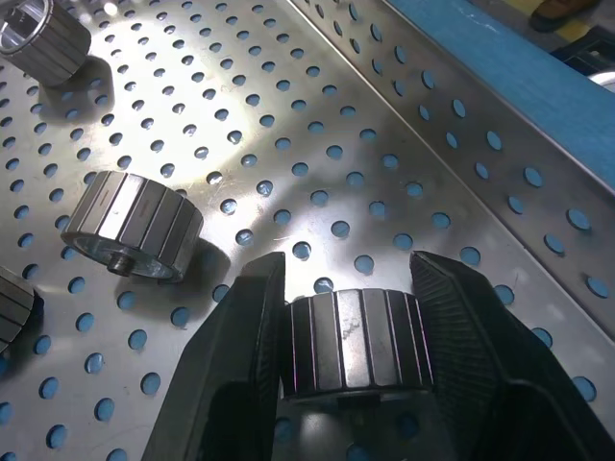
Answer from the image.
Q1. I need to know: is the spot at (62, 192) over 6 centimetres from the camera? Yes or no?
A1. Yes.

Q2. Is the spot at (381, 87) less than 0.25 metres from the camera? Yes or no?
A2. Yes.

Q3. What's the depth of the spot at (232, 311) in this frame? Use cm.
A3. About 8 centimetres.

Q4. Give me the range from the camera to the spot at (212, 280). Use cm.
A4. About 12 centimetres.

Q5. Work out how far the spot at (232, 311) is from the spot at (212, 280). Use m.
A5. About 0.04 metres.

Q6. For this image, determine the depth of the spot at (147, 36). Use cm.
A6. About 19 centimetres.

